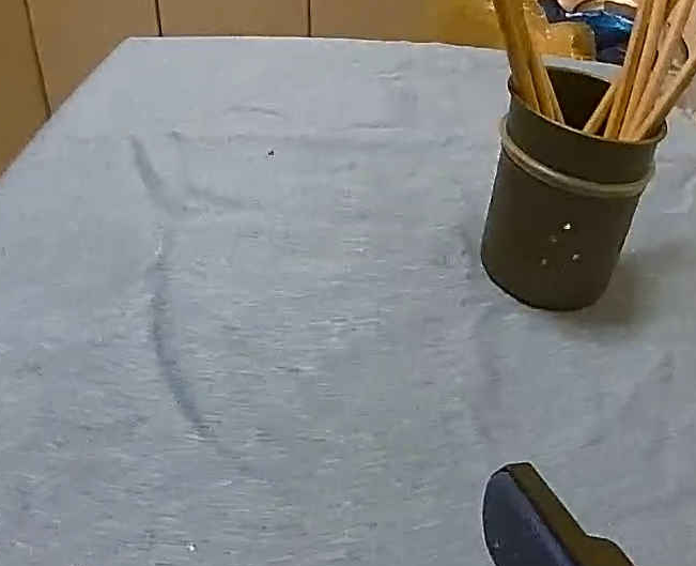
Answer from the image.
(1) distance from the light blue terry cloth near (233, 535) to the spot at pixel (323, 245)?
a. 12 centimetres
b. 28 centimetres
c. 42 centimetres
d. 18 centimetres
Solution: d
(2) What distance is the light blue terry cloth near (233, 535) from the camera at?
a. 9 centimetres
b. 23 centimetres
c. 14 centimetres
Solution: b
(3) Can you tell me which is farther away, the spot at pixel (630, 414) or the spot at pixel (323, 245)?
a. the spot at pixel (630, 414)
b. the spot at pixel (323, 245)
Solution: b
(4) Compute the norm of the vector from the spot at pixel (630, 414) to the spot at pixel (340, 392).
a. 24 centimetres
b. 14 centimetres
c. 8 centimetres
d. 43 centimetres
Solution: b
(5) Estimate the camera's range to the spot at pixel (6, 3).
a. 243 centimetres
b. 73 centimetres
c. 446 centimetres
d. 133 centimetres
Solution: d
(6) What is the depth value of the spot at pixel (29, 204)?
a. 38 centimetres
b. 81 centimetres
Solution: a
